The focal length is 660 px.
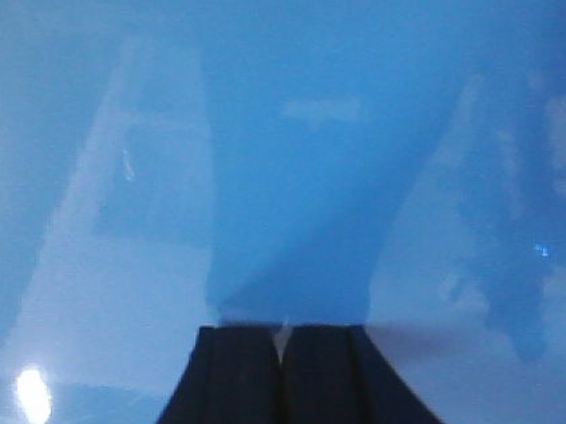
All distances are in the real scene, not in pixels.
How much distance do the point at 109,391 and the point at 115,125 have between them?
0.172ft

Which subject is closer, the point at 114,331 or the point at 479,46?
the point at 479,46

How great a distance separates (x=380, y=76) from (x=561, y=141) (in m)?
0.029

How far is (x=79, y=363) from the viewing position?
0.120 meters

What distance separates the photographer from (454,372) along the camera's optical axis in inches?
4.71

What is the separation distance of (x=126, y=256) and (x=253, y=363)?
0.029 m

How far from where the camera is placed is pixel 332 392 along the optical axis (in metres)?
0.092

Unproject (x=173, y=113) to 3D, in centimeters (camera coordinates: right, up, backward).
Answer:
(-1.7, 1.5, -10.0)

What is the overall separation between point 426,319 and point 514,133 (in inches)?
1.38

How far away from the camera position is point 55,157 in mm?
103

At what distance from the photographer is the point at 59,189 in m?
0.105

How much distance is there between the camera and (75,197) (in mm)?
105

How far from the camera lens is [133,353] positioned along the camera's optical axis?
0.119m

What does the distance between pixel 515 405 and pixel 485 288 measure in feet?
0.087

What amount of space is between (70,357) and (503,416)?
7.9 centimetres

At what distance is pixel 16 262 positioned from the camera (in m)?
0.111

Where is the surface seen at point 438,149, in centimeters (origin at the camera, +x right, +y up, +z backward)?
(2.4, 1.0, -10.3)

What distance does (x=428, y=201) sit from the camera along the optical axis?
105mm

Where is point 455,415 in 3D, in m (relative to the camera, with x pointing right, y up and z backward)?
(0.032, -0.038, -0.125)
